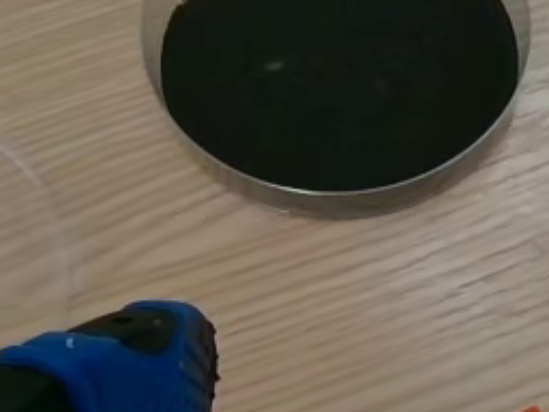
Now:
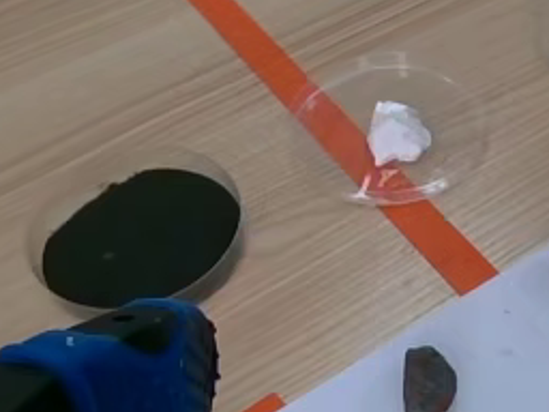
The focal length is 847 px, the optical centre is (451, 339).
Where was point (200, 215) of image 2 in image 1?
[444, 26]
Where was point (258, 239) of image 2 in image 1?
[542, 99]
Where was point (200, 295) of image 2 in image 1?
[425, 189]
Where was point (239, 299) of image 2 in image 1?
[495, 207]
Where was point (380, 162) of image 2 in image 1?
out of view
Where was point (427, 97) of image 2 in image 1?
out of view
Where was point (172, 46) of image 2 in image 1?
out of view
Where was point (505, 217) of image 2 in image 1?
out of view
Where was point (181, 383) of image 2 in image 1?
on the gripper
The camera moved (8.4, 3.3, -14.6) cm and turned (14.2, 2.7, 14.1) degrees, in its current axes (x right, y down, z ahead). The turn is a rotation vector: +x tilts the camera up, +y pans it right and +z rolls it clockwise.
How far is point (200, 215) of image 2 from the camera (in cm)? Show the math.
In image 1: (444, 26)
Lens distortion: small
Corrected for the turn = (444, 26) rotated by (-14.2, -2.7, -14.1) degrees = (359, 261)
Parallax in x = 359 - 200 = 159 px
Pixels from centre = 359 - 451 = -92 px
Depth = (focal length · move right - pixels from centre · move ahead) / parallax = (847 · 8.4 - (-92) · (-14.6)) / 159 = (7114.8 - 1343.2) / 159 = 5771.6 / 159 = 36.3 cm
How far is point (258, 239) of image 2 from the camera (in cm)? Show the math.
In image 1: (542, 99)
Lens distortion: small
Corrected for the turn = (542, 99) rotated by (-14.2, -2.7, -14.1) degrees = (466, 304)
Parallax in x = 466 - 258 = 208 px
Pixels from centre = 466 - 451 = 15 px
Depth = (focal length · move right - pixels from centre · move ahead) / parallax = (847 · 8.4 - 15 · (-14.6)) / 208 = (7114.8 - (-219)) / 208 = 7333.8 / 208 = 35.3 cm
